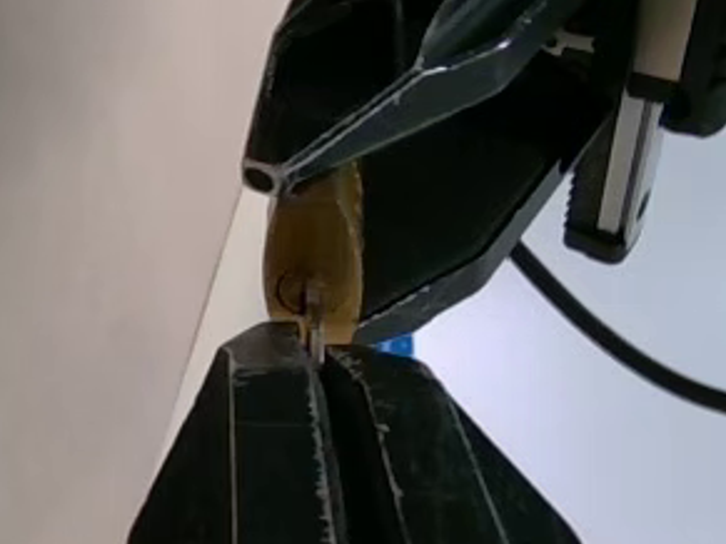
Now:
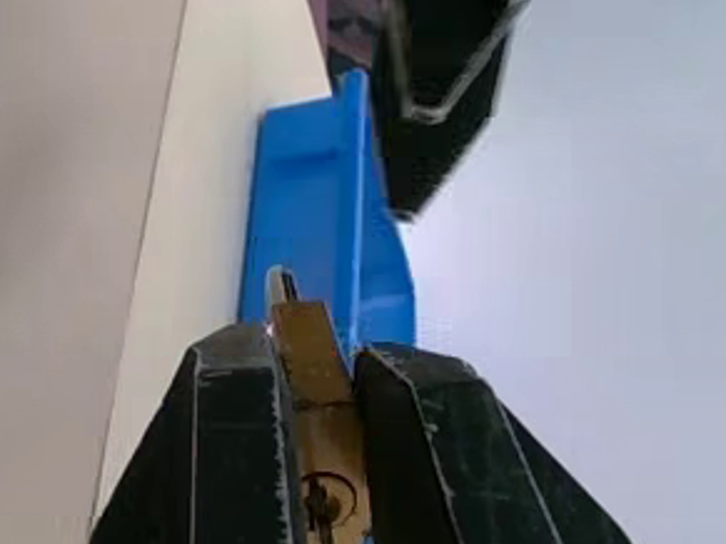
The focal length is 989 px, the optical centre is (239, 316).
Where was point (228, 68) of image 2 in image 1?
hidden
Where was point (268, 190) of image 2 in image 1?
hidden
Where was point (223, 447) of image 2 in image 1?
on the gripper
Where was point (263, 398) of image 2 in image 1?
on the gripper
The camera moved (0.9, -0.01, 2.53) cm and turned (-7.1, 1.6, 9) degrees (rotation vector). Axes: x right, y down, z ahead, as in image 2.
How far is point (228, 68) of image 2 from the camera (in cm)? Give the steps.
Same point in image 1: hidden, so can't triangulate
Estimated depth: about 51.3 cm
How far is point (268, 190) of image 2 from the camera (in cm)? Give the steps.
Same point in image 1: hidden, so can't triangulate
Estimated depth: about 51.9 cm
